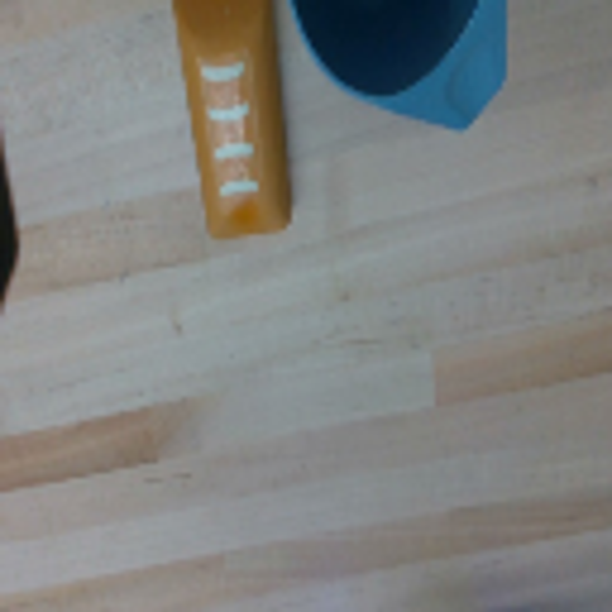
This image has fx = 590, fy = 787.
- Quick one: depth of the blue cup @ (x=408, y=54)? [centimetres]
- approximately 23.9 cm
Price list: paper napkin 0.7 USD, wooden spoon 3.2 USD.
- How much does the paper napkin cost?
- The paper napkin costs 0.7 USD.
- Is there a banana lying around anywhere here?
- No, there isn't.
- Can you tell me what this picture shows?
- A wooden surface with an orange object bearing white stripes and part of a blue container near the top edge.
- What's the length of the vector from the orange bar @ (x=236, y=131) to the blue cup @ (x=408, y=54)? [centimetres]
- approximately 10.3 cm
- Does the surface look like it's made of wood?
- Yes, it does.
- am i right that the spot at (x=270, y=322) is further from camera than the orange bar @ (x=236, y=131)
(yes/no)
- yes
